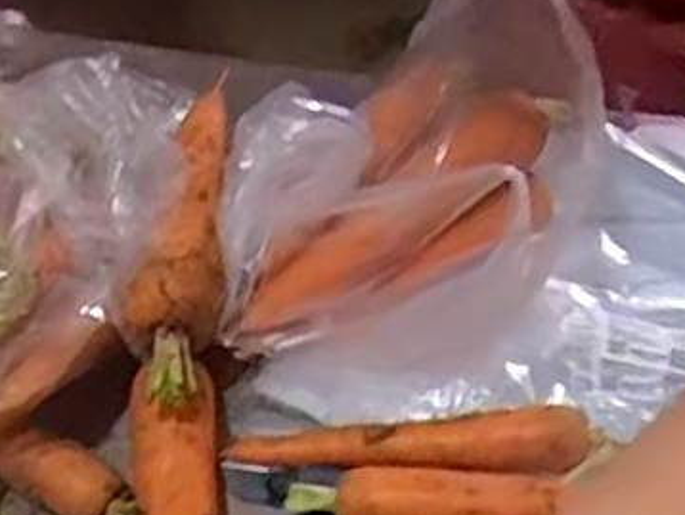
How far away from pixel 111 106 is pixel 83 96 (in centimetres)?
1.8

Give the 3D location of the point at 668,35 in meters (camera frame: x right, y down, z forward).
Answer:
(0.460, -0.312, 1.586)

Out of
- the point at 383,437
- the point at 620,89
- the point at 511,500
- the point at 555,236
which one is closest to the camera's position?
the point at 511,500

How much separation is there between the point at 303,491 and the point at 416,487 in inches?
2.31

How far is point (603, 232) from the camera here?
2.300 ft

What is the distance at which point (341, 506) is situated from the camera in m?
0.558

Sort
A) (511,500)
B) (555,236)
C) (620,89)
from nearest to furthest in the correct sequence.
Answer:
1. (511,500)
2. (555,236)
3. (620,89)

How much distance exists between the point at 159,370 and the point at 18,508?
11.5 cm

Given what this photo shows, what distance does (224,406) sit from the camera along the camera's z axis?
2.126ft

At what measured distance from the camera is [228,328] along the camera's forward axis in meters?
0.619

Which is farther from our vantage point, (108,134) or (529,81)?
(529,81)

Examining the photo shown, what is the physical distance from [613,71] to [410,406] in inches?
47.65

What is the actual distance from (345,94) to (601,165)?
229 millimetres

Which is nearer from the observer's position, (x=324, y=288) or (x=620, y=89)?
(x=324, y=288)

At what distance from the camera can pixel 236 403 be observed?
651mm

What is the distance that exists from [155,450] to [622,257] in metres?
0.309

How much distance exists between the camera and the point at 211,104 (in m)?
0.706

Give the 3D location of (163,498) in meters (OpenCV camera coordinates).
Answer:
(-0.091, 0.122, 0.563)

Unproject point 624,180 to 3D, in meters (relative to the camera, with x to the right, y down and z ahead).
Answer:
(0.181, -0.049, 0.717)

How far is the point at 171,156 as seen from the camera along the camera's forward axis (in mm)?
627

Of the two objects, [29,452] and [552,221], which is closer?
[29,452]

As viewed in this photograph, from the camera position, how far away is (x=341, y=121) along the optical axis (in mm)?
638

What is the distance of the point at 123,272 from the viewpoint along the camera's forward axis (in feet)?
1.994
